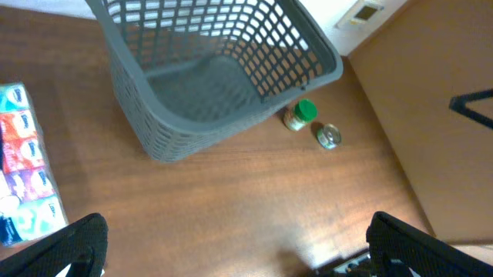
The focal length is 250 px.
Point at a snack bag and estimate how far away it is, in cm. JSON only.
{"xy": [14, 101], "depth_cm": 42.6}
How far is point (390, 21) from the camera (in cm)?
96.2
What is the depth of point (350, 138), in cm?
89.3
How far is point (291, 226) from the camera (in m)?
0.635
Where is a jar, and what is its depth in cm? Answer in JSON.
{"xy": [300, 115], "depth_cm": 71.9}
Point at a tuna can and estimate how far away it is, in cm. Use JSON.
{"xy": [329, 138], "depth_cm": 79.6}
